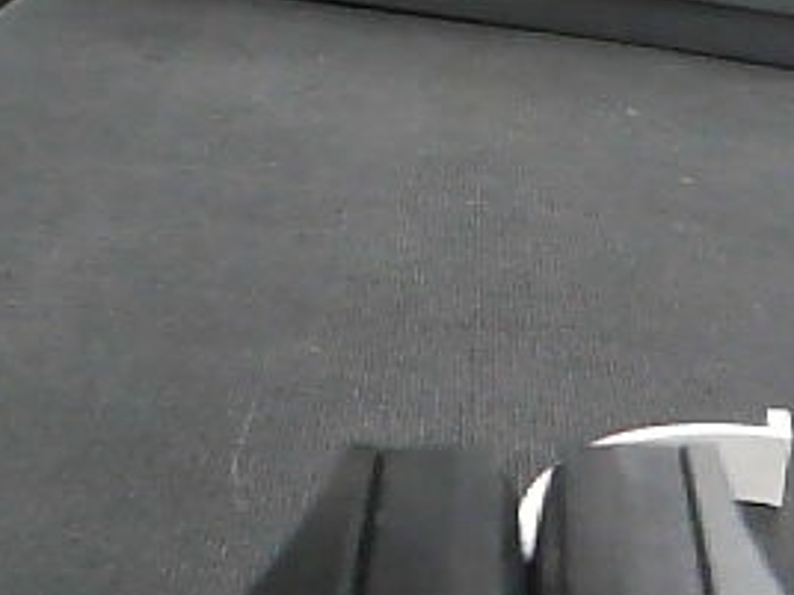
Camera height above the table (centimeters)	26
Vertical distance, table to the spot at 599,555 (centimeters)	20
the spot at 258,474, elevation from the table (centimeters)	0
